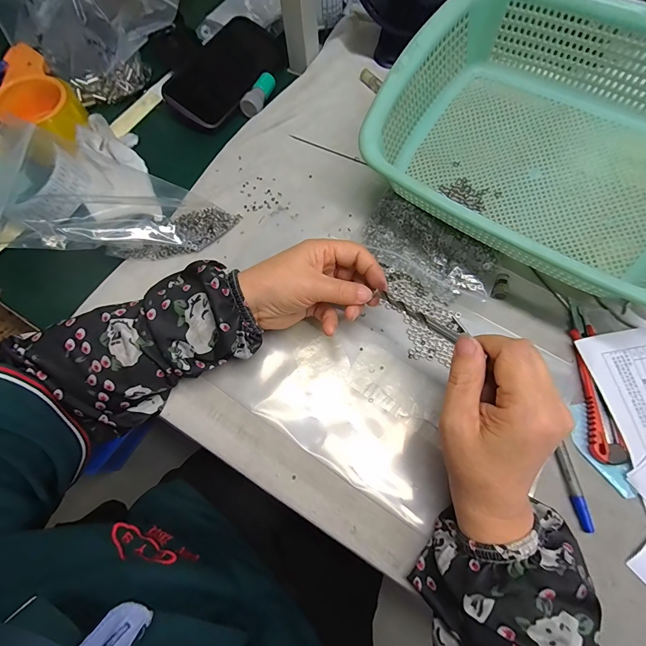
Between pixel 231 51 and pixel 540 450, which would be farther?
pixel 231 51

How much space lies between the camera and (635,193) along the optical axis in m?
0.314

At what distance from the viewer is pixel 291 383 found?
12.07 inches

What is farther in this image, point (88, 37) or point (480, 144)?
point (88, 37)

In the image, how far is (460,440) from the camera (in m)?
0.198

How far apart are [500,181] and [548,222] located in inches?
2.43

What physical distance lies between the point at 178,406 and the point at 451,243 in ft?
0.989

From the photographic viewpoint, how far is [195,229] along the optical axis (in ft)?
1.187

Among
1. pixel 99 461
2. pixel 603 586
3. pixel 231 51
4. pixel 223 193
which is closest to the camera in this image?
pixel 603 586

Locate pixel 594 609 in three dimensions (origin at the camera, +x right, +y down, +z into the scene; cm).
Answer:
(15.9, 16.8, 20.0)

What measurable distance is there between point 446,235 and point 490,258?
0.047 meters

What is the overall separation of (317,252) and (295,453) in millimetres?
165

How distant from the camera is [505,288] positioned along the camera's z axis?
318mm

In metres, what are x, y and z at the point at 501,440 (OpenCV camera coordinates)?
(0.097, 0.063, 0.185)

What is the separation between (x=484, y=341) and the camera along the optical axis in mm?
208

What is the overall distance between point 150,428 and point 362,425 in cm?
91.9

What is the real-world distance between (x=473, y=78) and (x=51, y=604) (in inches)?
21.02

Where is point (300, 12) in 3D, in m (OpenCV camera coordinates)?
(-0.026, -0.353, 0.388)

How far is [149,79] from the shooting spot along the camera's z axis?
1.522 feet

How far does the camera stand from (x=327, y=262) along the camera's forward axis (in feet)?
0.921

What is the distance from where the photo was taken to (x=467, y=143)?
14.20 inches

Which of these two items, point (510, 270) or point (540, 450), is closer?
point (540, 450)

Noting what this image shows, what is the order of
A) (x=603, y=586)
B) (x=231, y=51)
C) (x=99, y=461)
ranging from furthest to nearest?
(x=99, y=461) → (x=231, y=51) → (x=603, y=586)
